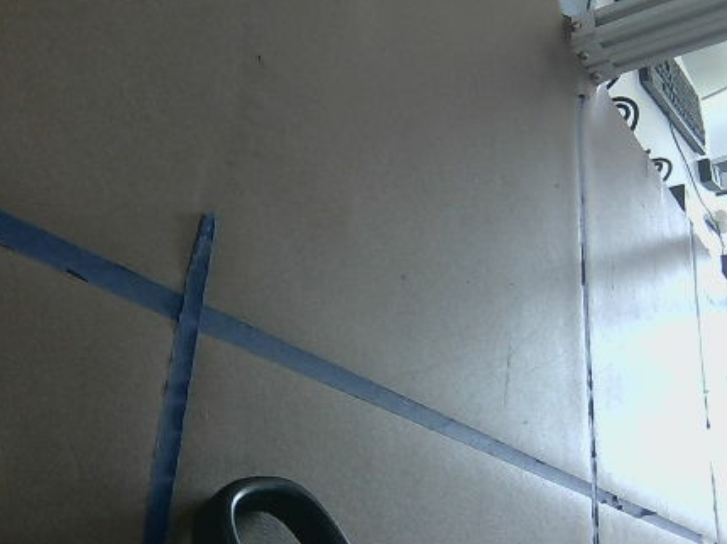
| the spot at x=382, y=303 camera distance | 373 mm. |
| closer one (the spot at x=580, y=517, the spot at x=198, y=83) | The spot at x=198, y=83. |
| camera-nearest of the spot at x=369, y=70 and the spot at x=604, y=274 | The spot at x=369, y=70. |
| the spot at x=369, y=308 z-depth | 362 mm. |
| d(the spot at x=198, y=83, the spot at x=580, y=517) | 400 mm. |
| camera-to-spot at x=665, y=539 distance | 693 mm. |
